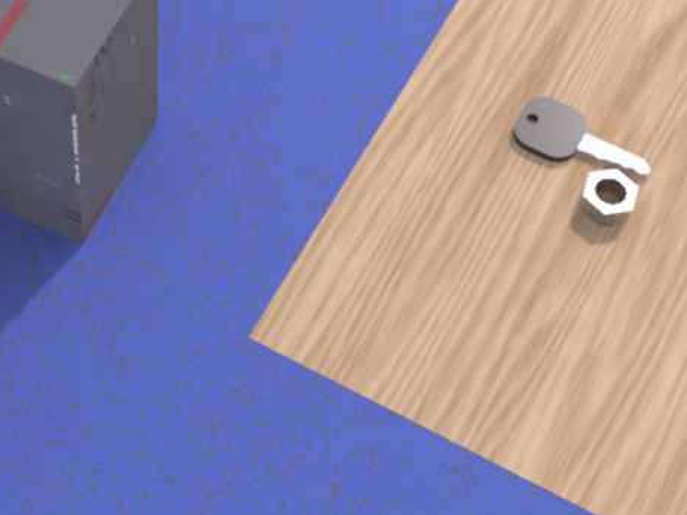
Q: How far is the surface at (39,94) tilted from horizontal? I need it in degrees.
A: 90°
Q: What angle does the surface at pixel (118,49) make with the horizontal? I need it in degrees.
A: 90°
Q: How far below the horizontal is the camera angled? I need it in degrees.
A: 59°
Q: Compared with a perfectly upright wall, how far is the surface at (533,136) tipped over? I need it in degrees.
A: 90°
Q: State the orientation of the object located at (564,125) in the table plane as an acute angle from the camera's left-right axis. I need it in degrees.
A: 27°
